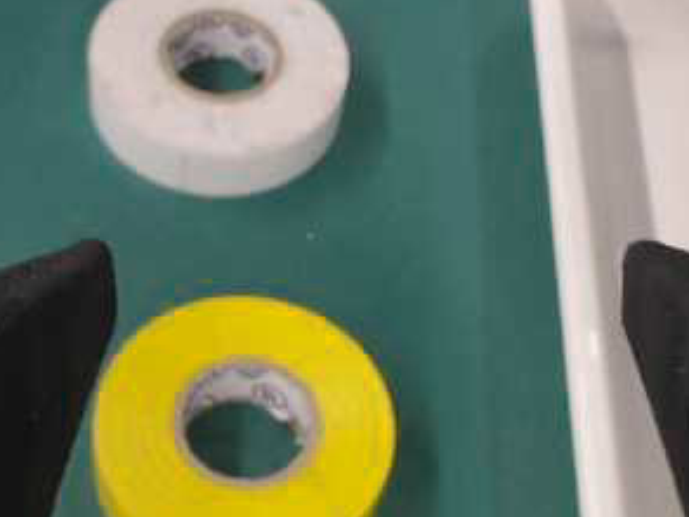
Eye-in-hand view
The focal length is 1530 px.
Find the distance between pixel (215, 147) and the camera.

That's 41.5 cm.

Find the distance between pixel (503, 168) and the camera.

That's 44.5 cm.

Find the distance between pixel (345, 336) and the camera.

That's 38.4 cm.

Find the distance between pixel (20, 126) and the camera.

That's 43.1 cm.

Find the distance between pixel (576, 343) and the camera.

That's 37.1 cm.

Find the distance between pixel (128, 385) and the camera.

That's 36.8 cm.

